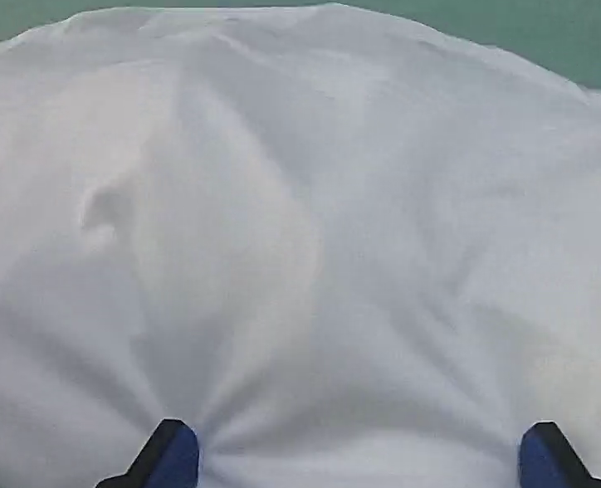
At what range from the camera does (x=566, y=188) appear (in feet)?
0.484

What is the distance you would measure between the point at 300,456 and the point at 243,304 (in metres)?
0.038

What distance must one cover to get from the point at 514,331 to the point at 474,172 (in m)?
0.055

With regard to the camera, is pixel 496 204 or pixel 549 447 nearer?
pixel 549 447

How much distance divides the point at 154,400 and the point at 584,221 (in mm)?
132

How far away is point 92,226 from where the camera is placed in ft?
0.432

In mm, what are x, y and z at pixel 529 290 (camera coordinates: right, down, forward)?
(61, 12, 126)

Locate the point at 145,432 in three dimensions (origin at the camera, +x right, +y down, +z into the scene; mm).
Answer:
(-38, 43, 111)

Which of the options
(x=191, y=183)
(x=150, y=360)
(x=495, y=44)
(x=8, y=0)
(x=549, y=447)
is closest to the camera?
(x=549, y=447)

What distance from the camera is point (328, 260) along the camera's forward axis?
126 millimetres

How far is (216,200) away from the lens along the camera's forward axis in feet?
0.448

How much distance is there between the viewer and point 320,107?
0.164 meters

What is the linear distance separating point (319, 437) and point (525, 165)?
4.24 inches

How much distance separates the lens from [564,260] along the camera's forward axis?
132 millimetres

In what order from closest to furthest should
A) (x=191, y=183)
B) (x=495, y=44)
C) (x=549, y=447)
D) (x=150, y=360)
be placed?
(x=549, y=447) < (x=150, y=360) < (x=191, y=183) < (x=495, y=44)

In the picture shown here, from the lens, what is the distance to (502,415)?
0.354 feet

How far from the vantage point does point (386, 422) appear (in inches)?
4.30

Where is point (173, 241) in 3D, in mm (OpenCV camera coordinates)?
(-33, -1, 130)

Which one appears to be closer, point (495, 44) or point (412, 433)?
point (412, 433)

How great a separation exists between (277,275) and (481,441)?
6.2 cm

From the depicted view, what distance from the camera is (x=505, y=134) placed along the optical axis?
163 millimetres

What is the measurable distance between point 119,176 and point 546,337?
123 millimetres

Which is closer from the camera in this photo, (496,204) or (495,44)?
(496,204)
